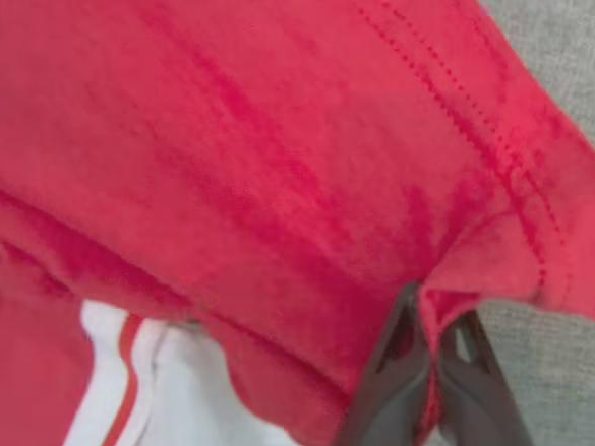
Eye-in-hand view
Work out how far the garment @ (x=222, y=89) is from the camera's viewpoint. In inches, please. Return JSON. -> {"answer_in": 4.5}
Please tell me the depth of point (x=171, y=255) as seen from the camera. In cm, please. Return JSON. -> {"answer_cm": 11.6}
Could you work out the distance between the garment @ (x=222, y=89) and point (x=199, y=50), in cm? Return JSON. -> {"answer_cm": 0.9}
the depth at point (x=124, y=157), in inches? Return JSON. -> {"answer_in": 4.7}
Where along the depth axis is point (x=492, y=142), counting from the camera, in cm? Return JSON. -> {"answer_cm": 10.2}
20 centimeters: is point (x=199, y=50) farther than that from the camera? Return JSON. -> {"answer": false}
